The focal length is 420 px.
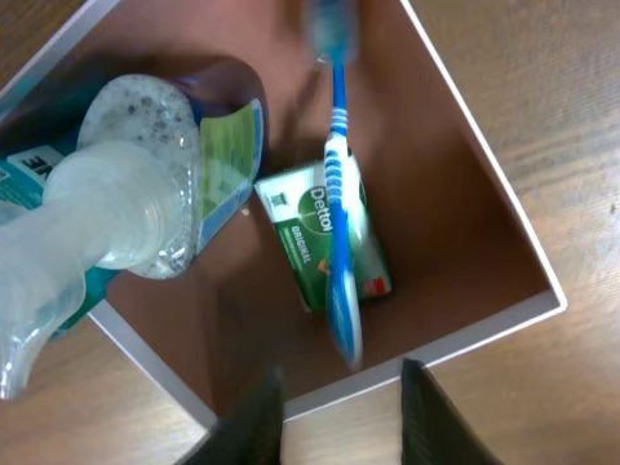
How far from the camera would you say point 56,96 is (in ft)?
0.622

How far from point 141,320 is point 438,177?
184 mm

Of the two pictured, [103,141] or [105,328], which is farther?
[105,328]

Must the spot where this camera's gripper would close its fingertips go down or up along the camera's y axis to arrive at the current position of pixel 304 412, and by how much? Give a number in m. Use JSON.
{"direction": "down", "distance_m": 0.056}

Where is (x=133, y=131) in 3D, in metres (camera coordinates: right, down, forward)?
(-0.062, -0.036, 0.150)

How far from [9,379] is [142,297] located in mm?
121

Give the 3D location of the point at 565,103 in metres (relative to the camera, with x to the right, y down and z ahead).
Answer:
(0.134, -0.068, 0.213)

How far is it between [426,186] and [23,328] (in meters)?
0.201

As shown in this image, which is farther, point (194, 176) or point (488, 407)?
point (488, 407)

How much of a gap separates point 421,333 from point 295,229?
3.50 inches

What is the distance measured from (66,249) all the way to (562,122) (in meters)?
0.234

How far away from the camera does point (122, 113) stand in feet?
0.493

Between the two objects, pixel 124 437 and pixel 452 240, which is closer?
pixel 452 240

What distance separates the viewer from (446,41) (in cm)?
21.2

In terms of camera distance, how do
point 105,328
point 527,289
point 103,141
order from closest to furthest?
point 103,141, point 527,289, point 105,328

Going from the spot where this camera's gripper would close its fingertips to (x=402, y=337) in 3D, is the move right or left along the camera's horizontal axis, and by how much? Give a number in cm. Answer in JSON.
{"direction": "right", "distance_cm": 4.2}

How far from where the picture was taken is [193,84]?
0.599 ft

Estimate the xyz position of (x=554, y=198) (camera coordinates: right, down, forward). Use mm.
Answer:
(141, -20, 233)

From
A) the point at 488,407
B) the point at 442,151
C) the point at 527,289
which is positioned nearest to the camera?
the point at 527,289

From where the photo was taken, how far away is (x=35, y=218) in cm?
11.4

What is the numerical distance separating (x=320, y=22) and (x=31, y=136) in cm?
14.9

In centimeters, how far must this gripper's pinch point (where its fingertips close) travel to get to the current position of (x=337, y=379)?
12.4

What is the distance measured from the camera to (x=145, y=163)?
14.4 cm

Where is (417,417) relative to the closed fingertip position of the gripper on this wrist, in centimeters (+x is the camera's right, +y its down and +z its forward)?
(1.3, -0.4, -2.7)

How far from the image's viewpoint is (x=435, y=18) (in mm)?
208

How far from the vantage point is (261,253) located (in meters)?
0.282

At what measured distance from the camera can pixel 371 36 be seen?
0.711ft
